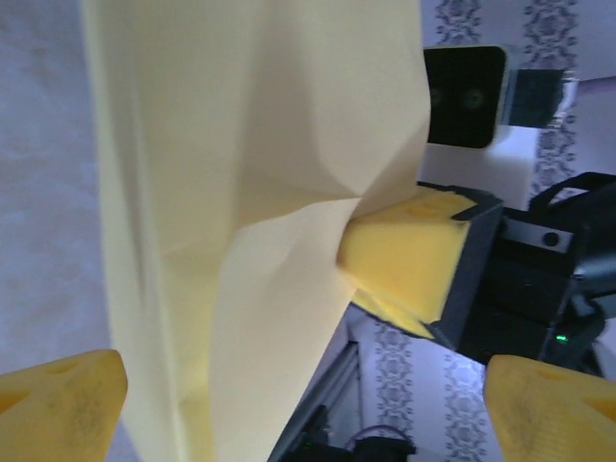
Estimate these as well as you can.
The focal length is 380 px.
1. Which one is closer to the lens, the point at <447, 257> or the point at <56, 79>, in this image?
the point at <447, 257>
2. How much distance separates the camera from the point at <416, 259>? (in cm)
11.4 centimetres
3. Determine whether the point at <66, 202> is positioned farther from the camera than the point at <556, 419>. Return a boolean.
true
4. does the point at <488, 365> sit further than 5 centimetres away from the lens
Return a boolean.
true
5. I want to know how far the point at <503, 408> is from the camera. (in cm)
8.5 centimetres
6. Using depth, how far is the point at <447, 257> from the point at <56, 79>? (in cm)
22.7 centimetres
